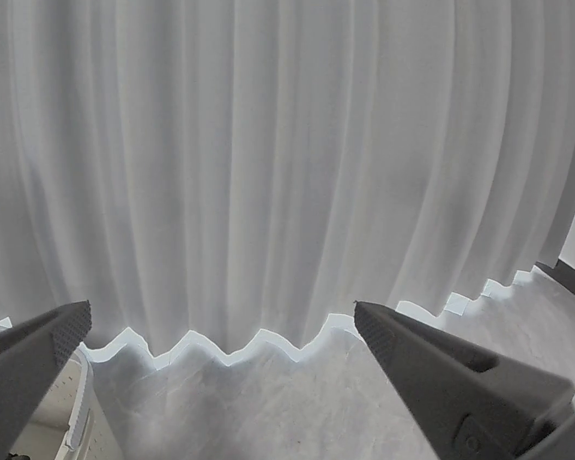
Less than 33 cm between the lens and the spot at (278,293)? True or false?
false
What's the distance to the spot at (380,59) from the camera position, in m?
about 0.514 m
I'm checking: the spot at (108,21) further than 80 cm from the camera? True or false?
false
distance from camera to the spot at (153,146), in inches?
about 17.9 in
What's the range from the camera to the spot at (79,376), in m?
about 0.360 m
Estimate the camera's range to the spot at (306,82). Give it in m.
about 0.499 m
